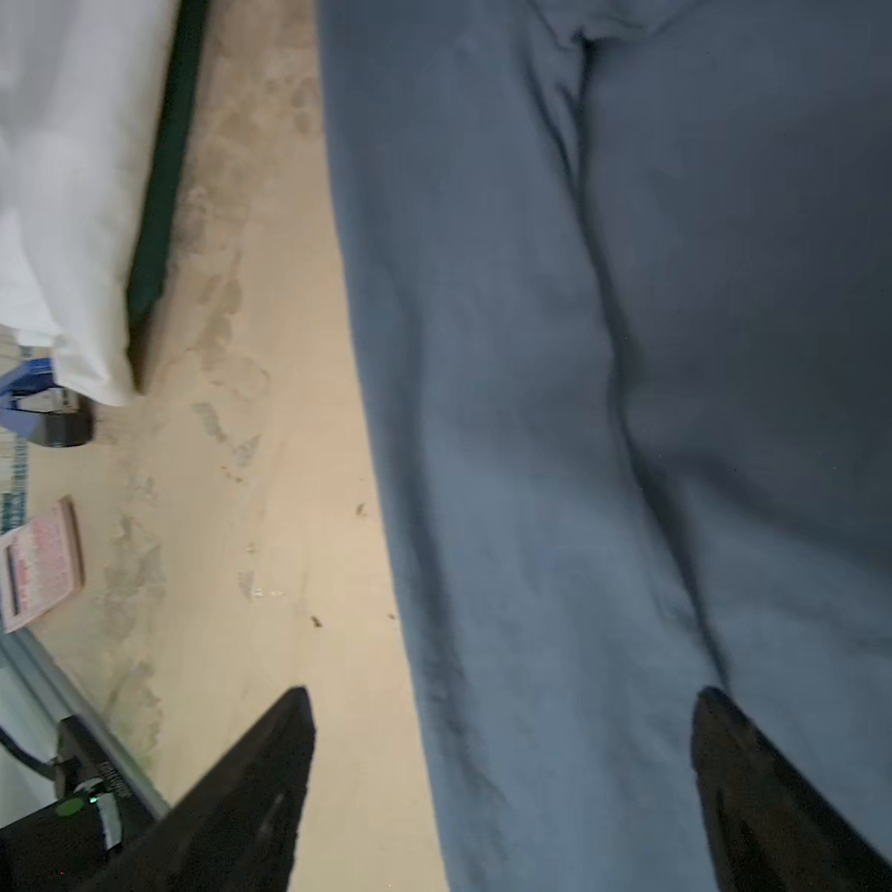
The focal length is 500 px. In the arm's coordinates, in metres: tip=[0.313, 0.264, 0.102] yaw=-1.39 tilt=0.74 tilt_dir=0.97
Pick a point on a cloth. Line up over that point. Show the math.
Cloth: at (751, 456)
Spot straight below the gripper: (634, 612)
Error right in the picture ≈ 0.035 m
Error up in the picture ≈ 0.047 m
Picture right, in the arm's axes = (cos(yaw), sin(yaw)) = (cos(-1.39), sin(-1.39)) = (0.180, -0.984)
Picture up, in the arm's axes = (-sin(yaw), cos(yaw)) = (0.984, 0.180)
Move = error right × picture right + error up × picture up = 0.035 × (0.180, -0.984) + 0.047 × (0.984, 0.180) = (0.053, -0.026) m
Target = tip + move = (0.313, 0.264) + (0.053, -0.026) = (0.366, 0.238) m
Distance to move = √(0.053² + (-0.026)²) = 0.059 m
Lined up before the move (within 0.02 m)? 0.059 ≥ 0.02, so no
